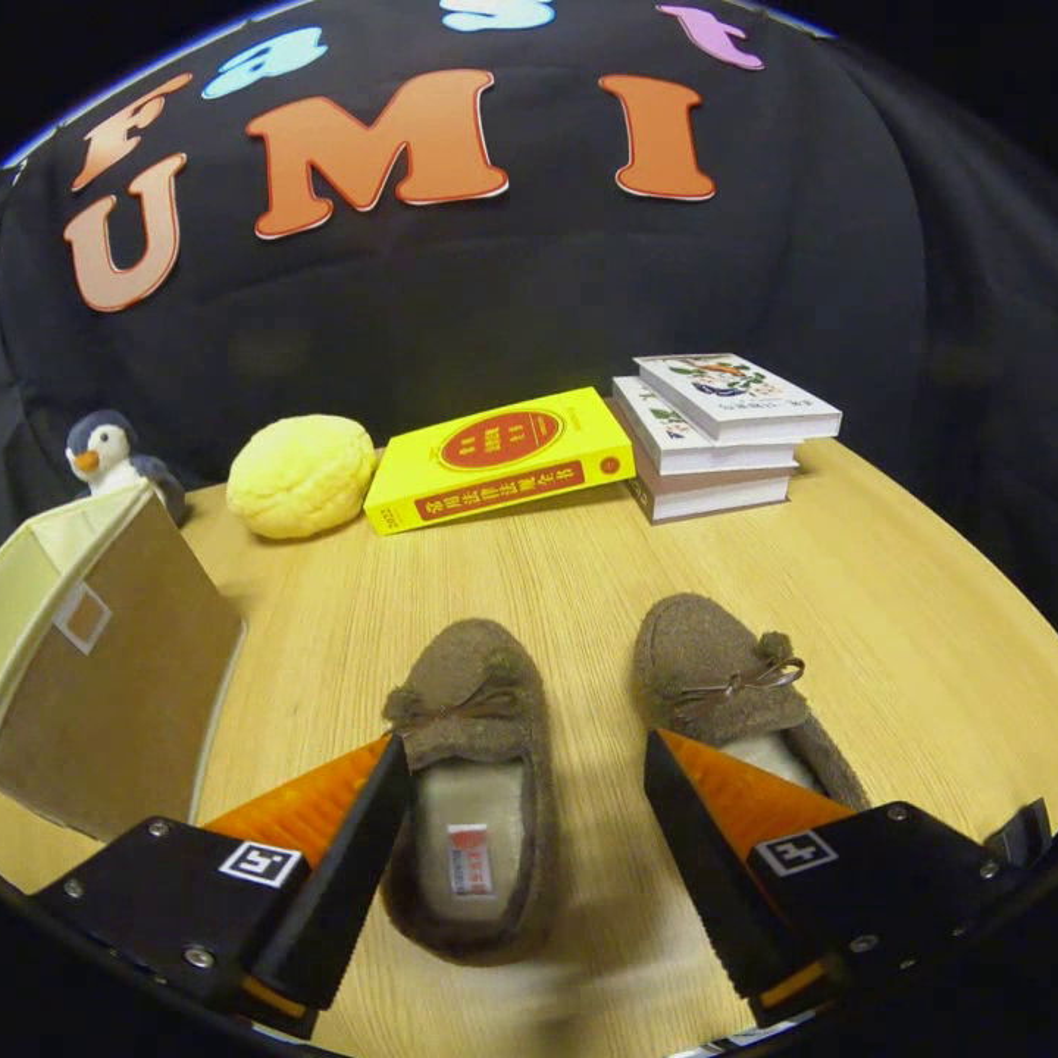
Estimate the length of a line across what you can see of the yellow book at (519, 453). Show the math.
Physical size ≈ 25.8 cm
Opposite edges: (370, 488), (622, 429)
Size in pixels = √((622 − 370)² + (488 − 429)²) = 259 px
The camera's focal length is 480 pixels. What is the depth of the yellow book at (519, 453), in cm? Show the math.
Distance from the camera = focal length × physical size ÷ size in pixels = 480 × 25.8 ÷ 259 = 47.8 cm
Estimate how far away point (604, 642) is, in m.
0.323
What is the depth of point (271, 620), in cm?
38.0
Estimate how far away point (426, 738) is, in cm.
18.6
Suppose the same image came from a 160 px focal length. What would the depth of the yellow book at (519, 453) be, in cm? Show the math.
Distance from the camera = focal length × physical size ÷ size in pixels = 160 × 25.8 ÷ 259 = 15.9 cm
